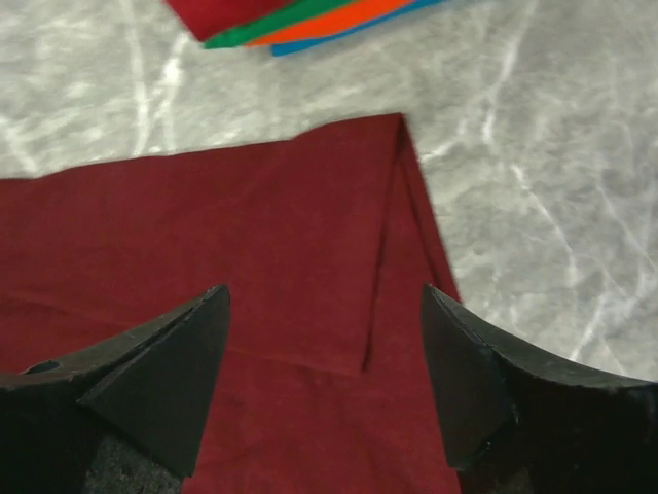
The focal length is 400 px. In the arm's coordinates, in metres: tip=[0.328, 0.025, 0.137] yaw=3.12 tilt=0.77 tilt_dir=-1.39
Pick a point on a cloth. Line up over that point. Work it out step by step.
Cloth: pixel (314, 223)
Going straight down, the gripper lands at: (367, 250)
Gap right in the picture ~ -0.037 m
Gap up in the picture ~ 0.017 m
Picture right, in the arm's axes = (cos(yaw), sin(yaw)) = (cos(3.12), sin(3.12)) = (-1.000, 0.022)
Picture up, in the arm's axes = (-sin(yaw), cos(yaw)) = (-0.022, -1.000)
Move = gap right * picture right + gap up * picture up = -0.037 * (-1.000, 0.022) + 0.017 * (-0.022, -1.000) = (0.037, -0.018) m
Goal = tip + move = (0.328, 0.025) + (0.037, -0.018) = (0.365, 0.007) m
Distance to move = sqrt(0.037**2 + (-0.018)**2) = 0.041 m
Lined up before moving (within 0.02 m)? 0.041 >= 0.02, so no
